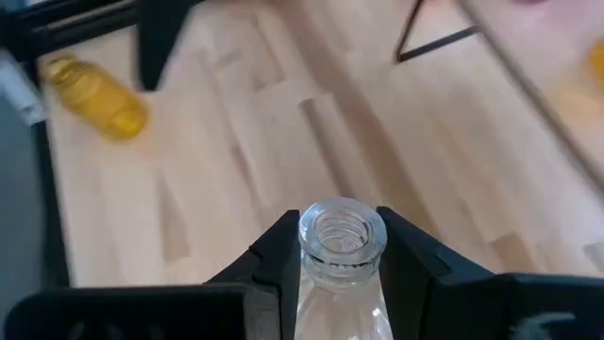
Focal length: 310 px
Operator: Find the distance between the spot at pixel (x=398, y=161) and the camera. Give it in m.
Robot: 0.375 m.
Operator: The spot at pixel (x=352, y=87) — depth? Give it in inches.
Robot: 16.1 in.
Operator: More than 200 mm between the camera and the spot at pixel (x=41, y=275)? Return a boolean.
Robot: True
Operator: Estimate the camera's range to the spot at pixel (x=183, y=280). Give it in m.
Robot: 0.340 m.
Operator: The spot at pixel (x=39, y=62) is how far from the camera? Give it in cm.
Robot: 43.7 cm.
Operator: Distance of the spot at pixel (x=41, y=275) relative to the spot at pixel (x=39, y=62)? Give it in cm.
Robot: 30.2 cm.
